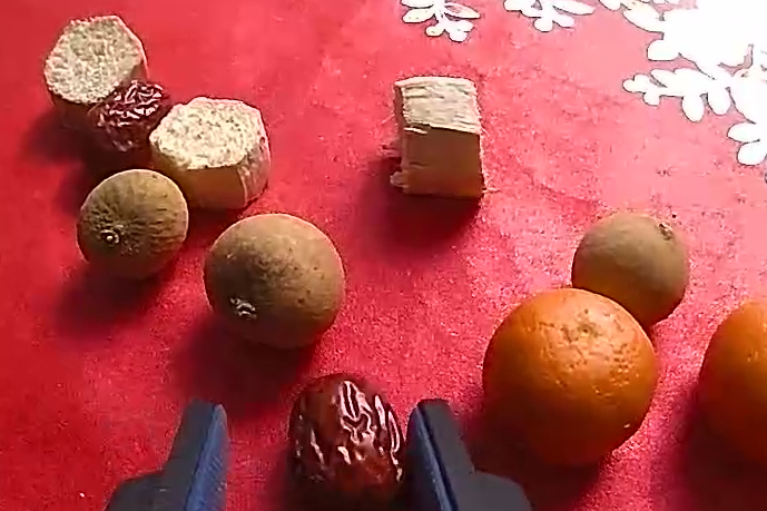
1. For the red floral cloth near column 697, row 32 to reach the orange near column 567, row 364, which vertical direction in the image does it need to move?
down
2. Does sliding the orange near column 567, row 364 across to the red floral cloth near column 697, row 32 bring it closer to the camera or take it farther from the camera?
farther
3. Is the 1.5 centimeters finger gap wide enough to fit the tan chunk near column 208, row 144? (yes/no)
no
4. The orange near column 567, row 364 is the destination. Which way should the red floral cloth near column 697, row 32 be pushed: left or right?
left
